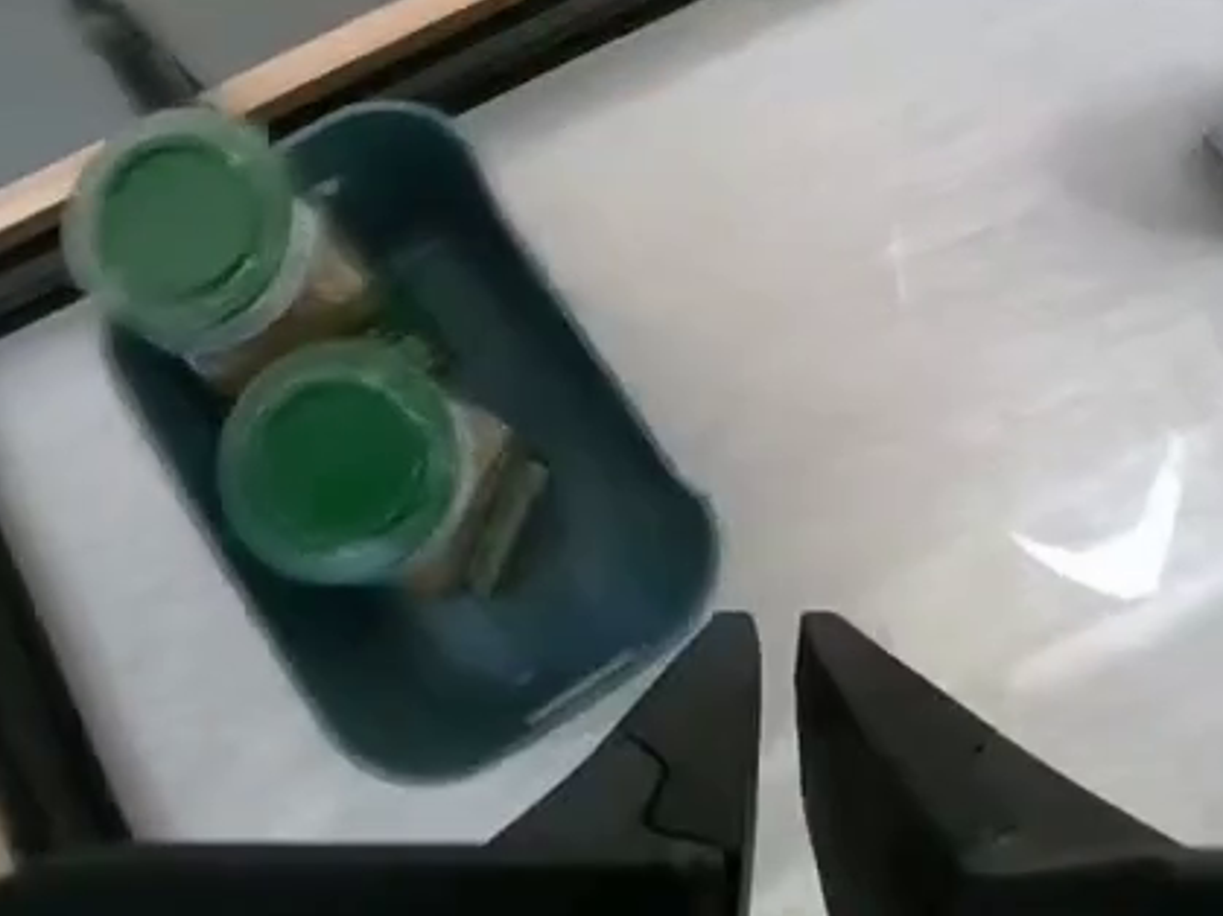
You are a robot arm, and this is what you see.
**Question:** How wide must the gripper open to fit around the green lid located at [342, 453] in millimeters? Just the number.
**Answer:** 43

**Question:** Which sits in front relative to the camera, the dark teal tray or the green-lidded spice jar located at [211, 264]?
**Answer:** green-lidded spice jar

**Question:** i need the depth for the green lid located at [342, 453]
Answer in millimeters. Just the number.
**Answer:** 173

**Question:** Between the green-lidded spice jar located at [211, 264] and the green lid located at [342, 453], what's the distance in millimeters? Just the number.
**Answer:** 44

